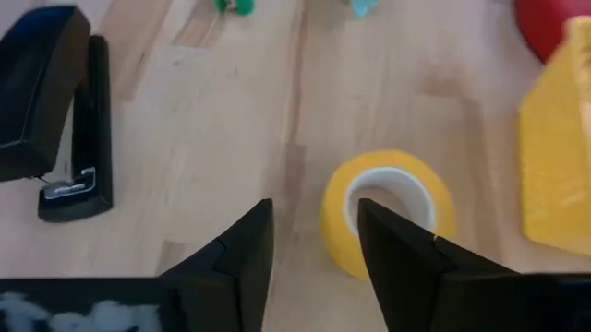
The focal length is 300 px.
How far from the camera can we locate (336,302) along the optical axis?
144mm

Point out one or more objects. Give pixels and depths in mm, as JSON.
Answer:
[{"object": "yellow tape roll", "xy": [415, 167], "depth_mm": 148}]

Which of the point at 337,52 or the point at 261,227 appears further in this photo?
the point at 337,52

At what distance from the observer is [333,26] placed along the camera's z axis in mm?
218

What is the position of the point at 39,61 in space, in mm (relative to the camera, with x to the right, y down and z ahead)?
(-117, -48, 137)

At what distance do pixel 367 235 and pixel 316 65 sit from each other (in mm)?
139

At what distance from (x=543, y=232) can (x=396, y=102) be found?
0.10 metres

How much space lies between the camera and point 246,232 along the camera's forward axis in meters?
0.08

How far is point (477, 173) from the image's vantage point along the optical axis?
17.4cm

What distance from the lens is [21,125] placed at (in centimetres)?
11.4

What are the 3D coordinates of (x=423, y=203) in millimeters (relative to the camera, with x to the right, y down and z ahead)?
(62, 19, 144)

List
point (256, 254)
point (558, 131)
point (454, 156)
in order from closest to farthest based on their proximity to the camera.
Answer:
point (256, 254) < point (558, 131) < point (454, 156)

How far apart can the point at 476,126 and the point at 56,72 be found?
0.758ft

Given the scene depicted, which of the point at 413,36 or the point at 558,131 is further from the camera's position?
the point at 413,36

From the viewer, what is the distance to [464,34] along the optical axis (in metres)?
0.22

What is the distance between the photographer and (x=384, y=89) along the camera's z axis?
19.6 centimetres

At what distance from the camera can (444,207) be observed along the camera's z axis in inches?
5.50

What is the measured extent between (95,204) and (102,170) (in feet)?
0.06
